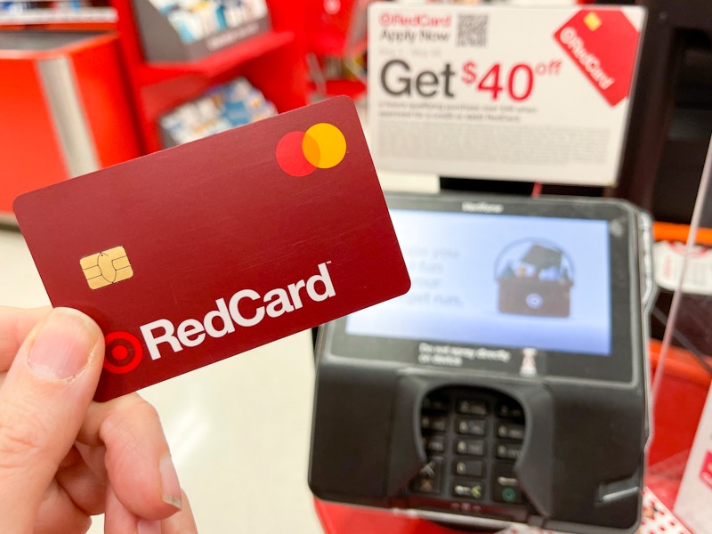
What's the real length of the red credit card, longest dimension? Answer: 3.4 inches.
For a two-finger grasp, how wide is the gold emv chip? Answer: 0.4 inches.
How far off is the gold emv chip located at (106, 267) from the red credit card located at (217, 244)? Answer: 1.1 inches.
